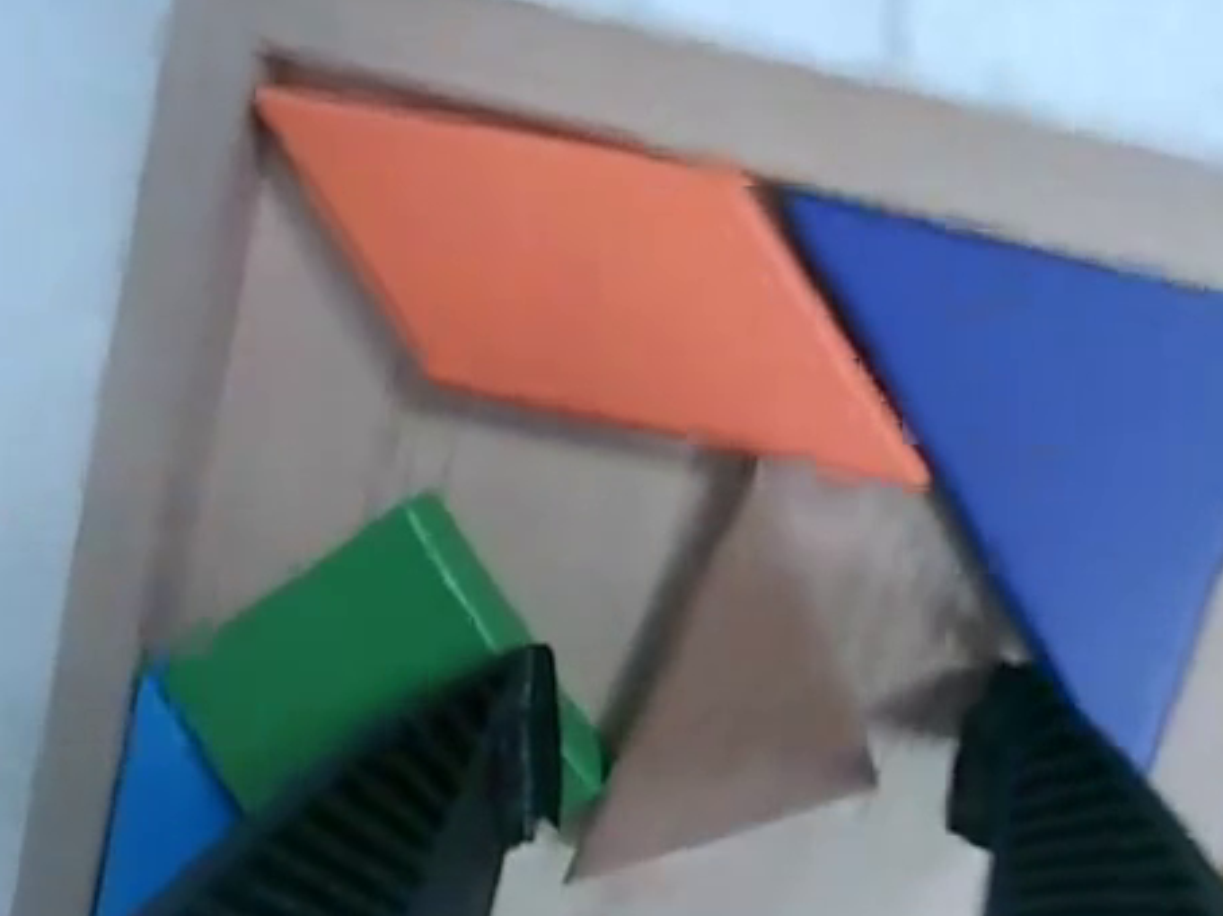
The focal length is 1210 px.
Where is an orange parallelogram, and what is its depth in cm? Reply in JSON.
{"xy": [588, 286], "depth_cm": 11.8}
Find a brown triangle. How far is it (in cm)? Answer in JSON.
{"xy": [750, 653], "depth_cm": 12.4}
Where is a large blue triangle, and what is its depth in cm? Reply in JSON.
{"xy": [1073, 448], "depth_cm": 11.4}
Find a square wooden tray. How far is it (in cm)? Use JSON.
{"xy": [146, 381], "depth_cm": 13.0}
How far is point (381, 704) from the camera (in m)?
0.131
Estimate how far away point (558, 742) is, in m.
0.123
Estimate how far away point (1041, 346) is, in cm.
11.2
